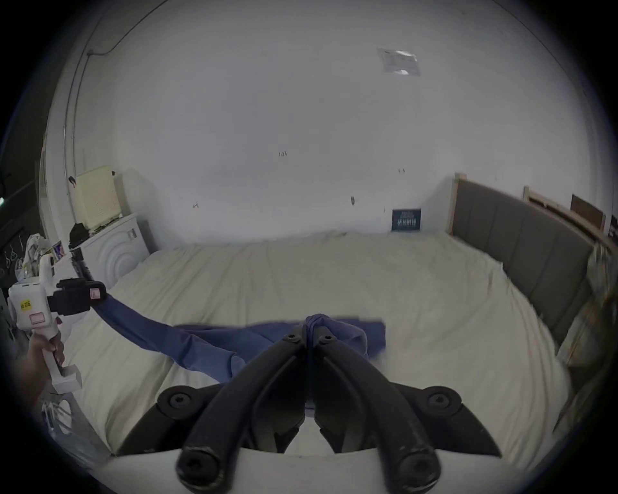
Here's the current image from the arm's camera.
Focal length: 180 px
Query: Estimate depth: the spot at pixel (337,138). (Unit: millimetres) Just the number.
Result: 791
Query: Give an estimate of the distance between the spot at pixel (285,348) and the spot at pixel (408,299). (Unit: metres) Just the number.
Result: 0.499
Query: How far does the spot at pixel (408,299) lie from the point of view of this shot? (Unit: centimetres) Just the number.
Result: 46.6
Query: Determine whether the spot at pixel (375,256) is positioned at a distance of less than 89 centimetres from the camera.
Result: Yes.
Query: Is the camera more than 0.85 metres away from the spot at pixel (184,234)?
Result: Yes.
